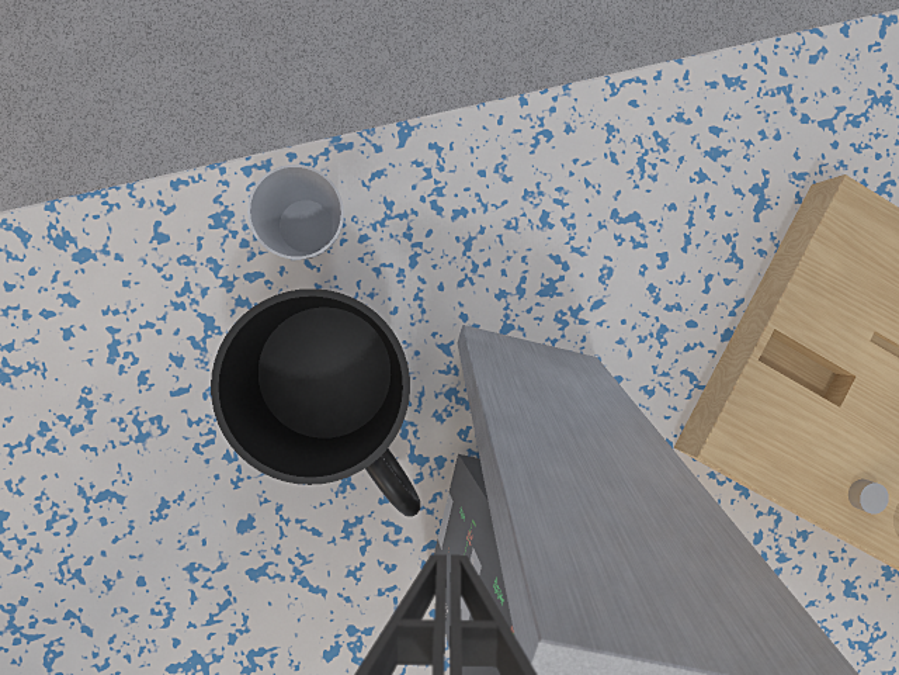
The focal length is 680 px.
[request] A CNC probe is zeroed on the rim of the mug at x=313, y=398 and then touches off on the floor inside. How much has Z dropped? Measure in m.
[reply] Approximately 0.08 m
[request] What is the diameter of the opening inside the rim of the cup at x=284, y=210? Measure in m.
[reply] Approximately 0.04 m
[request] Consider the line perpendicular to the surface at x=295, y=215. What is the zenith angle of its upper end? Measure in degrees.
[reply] Approximately 0°
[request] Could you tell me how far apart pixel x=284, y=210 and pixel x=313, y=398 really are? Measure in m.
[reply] Approximately 0.11 m
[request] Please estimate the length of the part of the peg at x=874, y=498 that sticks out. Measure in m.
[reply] Approximately 0.01 m
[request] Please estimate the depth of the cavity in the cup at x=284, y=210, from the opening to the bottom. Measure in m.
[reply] Approximately 0.05 m
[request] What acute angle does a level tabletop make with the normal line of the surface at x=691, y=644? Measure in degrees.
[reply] Approximately 15°
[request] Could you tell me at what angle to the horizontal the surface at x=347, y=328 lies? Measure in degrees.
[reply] Approximately 0°
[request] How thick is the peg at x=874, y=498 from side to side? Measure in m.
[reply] Approximately 0.02 m
